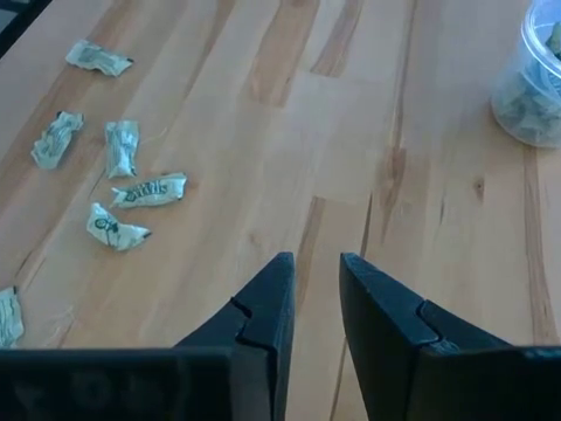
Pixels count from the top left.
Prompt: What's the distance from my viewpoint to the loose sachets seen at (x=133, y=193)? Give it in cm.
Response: Approximately 29 cm.

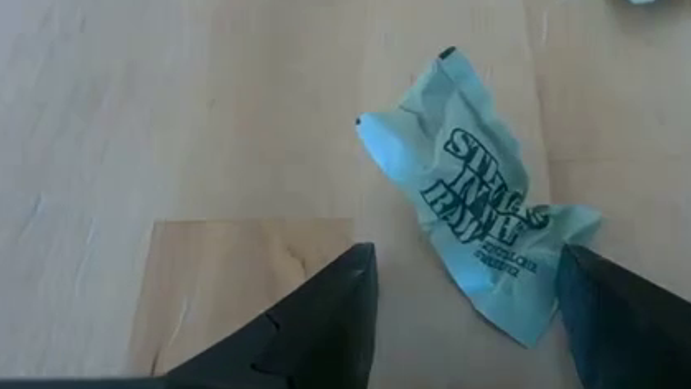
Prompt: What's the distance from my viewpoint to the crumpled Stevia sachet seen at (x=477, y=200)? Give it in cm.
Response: Approximately 10 cm.

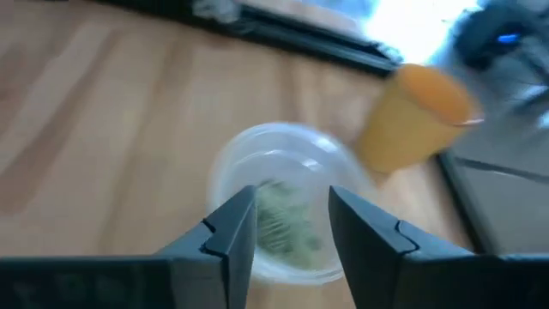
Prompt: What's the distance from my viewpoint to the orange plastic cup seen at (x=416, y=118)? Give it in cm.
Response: Approximately 25 cm.

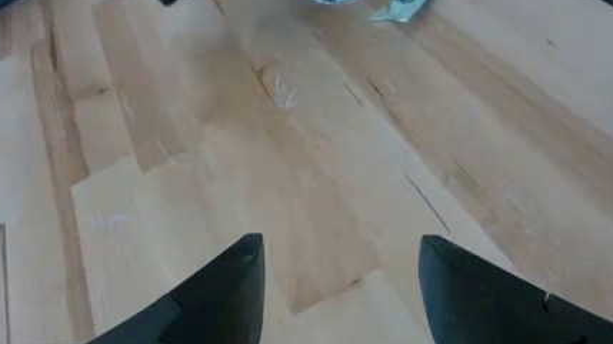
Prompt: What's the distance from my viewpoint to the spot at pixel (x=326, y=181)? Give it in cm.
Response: Approximately 23 cm.

